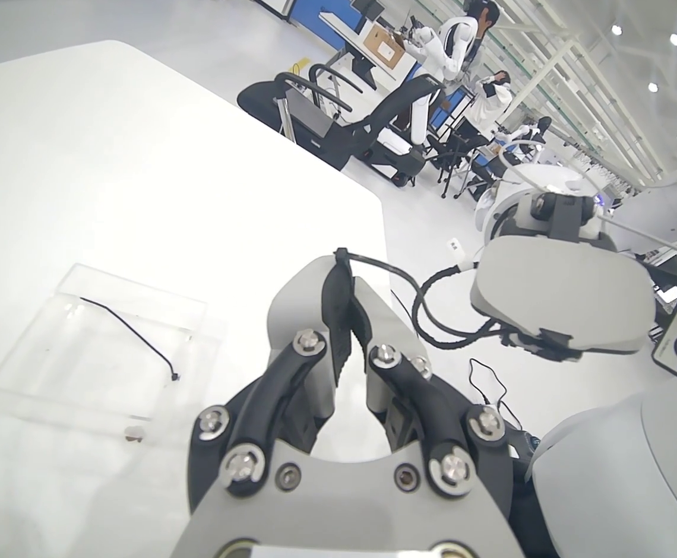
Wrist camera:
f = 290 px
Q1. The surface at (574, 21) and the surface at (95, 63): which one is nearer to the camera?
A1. surface at (95, 63)

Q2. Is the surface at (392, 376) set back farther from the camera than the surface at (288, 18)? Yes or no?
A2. No.

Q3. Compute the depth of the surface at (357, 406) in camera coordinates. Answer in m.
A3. 0.280

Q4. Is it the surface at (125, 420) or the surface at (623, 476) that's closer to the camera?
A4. surface at (125, 420)

